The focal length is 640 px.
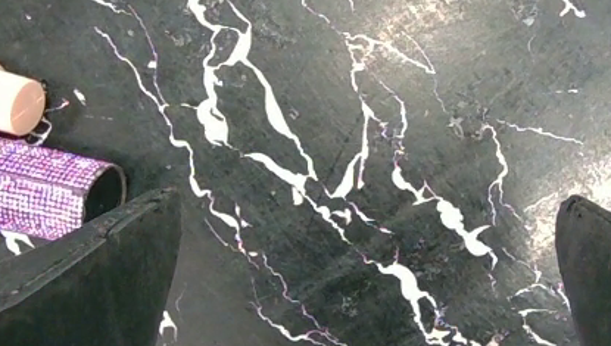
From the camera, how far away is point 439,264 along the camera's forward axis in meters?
0.269

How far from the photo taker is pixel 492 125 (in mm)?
260

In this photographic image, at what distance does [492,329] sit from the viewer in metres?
0.266

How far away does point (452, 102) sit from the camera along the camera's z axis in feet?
0.864

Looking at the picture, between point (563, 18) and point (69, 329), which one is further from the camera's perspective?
point (563, 18)

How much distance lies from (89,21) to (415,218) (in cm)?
17.1

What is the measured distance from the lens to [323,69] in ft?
0.900

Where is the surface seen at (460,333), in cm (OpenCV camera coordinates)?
(6.6, 6.8, 26.9)

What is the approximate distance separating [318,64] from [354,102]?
23mm

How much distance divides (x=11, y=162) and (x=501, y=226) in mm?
202

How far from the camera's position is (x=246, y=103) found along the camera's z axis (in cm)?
28.3

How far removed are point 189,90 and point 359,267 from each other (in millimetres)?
108

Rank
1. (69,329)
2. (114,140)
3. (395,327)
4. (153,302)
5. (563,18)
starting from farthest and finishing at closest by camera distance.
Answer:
(114,140), (395,327), (563,18), (153,302), (69,329)

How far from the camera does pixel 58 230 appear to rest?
26.8 cm

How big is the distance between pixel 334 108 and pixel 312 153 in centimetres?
2.2

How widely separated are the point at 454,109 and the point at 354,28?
55mm

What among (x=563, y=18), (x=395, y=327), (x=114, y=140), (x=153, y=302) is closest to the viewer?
(x=153, y=302)

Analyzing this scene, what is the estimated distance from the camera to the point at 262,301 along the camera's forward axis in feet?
0.942

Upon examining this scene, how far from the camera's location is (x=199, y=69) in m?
0.286

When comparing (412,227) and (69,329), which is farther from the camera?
(412,227)

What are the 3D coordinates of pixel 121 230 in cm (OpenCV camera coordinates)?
(-3.4, 1.0, 12.3)

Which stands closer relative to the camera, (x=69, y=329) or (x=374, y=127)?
(x=69, y=329)

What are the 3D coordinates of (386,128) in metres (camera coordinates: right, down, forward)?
(0.035, -0.019, 0.270)
